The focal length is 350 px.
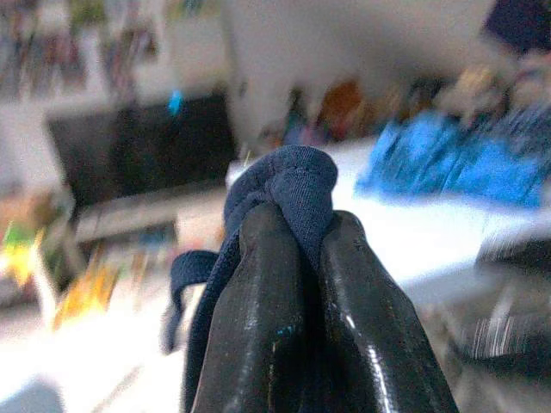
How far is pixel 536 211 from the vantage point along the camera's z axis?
0.46 metres

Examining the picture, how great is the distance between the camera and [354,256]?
7.0 centimetres

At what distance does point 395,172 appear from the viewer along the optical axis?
0.62 m

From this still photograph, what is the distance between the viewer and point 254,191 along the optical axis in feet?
0.35

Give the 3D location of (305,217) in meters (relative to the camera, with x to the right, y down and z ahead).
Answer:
(0.006, 0.002, 0.081)

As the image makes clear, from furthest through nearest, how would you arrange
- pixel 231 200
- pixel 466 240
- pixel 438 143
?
pixel 438 143 → pixel 466 240 → pixel 231 200

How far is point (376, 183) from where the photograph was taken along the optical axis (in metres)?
0.65

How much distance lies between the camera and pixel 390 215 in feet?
1.92

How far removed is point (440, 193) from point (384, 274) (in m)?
0.58

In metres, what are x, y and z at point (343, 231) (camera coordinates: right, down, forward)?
(0.015, 0.005, 0.080)

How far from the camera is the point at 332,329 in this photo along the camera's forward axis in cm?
6.1

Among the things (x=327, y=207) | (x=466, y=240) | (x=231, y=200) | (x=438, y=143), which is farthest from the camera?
(x=438, y=143)

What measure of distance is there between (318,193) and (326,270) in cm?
2.4

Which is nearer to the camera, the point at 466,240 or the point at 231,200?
the point at 231,200

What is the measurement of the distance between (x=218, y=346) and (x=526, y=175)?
565 millimetres

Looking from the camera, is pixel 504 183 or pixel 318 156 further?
pixel 504 183

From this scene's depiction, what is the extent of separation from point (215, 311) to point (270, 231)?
0.02m

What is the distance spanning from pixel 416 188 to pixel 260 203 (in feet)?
1.80

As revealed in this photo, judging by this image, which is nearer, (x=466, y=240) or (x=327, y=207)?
(x=327, y=207)

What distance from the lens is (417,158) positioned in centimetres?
61.6

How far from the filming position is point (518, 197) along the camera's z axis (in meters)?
0.48

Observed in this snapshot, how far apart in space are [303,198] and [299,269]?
22 mm

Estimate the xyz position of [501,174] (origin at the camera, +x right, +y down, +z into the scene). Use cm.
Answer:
(33.1, -5.1, 51.6)
